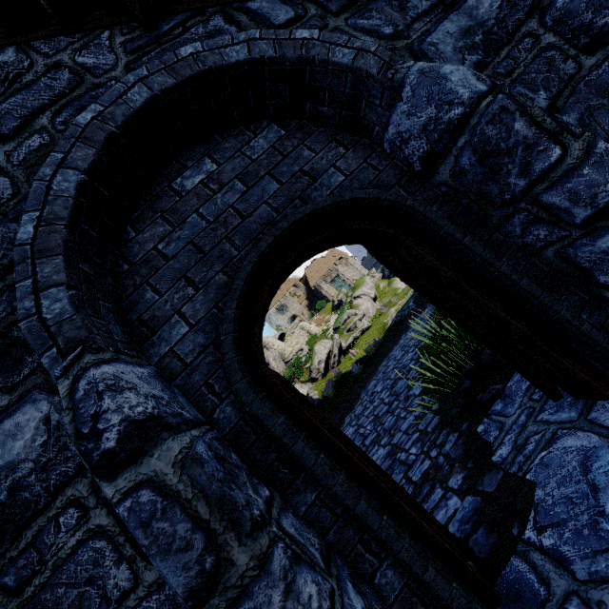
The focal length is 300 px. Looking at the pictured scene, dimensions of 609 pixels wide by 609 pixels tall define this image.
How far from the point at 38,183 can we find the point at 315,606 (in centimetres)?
291

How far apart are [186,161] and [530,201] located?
2887mm

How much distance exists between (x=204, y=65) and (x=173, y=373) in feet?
7.83

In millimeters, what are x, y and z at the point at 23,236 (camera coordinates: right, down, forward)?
(-1781, -431, 1929)

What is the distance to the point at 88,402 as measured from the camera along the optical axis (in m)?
1.57

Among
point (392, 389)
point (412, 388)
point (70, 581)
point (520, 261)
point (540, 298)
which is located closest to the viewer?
point (70, 581)

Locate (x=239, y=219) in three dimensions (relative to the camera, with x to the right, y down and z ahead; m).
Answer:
(-0.57, -0.74, 2.66)

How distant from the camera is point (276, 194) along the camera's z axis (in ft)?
8.99

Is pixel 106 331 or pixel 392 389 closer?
pixel 106 331

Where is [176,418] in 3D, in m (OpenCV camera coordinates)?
(-0.75, 0.67, 1.79)

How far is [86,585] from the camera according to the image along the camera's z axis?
1520mm

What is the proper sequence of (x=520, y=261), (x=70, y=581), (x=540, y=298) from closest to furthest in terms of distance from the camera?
(x=70, y=581) → (x=540, y=298) → (x=520, y=261)

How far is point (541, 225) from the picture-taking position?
238cm

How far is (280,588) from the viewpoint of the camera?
135cm

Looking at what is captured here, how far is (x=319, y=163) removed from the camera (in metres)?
2.85

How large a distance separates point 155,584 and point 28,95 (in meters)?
3.41

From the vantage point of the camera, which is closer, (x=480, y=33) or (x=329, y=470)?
(x=329, y=470)

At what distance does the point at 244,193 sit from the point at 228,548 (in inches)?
98.7

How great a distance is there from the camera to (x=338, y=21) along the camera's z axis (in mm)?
2662

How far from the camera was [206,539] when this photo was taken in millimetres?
1381

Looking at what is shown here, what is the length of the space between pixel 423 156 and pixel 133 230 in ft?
8.49

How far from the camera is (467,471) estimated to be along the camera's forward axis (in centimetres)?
324

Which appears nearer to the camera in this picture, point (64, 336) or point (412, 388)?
point (64, 336)
